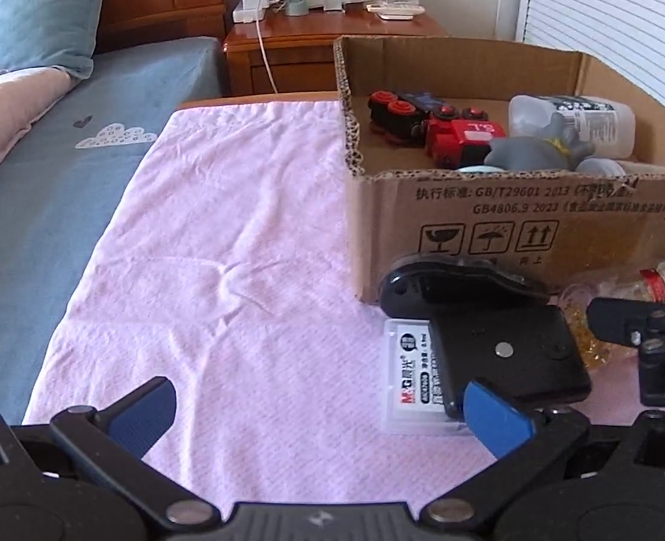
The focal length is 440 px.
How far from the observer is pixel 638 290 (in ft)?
0.557

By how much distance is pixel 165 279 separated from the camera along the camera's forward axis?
24.2 centimetres

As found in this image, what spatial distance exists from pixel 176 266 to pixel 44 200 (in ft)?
1.111

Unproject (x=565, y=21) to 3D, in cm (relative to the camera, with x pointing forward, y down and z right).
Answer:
(87.1, -62.0, 58.6)

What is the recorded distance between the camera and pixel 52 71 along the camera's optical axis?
25.81 inches

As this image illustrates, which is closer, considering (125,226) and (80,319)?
(80,319)

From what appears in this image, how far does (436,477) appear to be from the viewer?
0.160m

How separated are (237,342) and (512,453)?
15.8 centimetres

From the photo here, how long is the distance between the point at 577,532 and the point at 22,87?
0.847 meters

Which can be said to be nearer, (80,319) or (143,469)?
(143,469)

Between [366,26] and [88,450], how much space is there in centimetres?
96.9

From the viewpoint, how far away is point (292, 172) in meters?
0.314

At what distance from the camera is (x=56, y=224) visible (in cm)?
42.0

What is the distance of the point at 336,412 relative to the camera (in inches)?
7.21

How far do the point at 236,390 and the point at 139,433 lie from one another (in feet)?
0.283

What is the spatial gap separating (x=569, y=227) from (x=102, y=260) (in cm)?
26.5

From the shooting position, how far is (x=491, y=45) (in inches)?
13.90

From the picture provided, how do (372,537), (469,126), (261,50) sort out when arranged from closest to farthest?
(372,537) → (469,126) → (261,50)

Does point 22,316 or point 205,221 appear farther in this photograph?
point 22,316

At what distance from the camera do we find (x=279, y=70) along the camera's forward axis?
0.841m

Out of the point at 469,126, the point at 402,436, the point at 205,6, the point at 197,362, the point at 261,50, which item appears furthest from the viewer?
the point at 205,6

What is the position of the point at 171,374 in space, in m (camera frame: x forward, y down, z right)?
(0.197, 0.049, -0.076)

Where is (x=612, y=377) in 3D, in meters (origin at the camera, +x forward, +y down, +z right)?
(0.185, 0.053, 0.139)
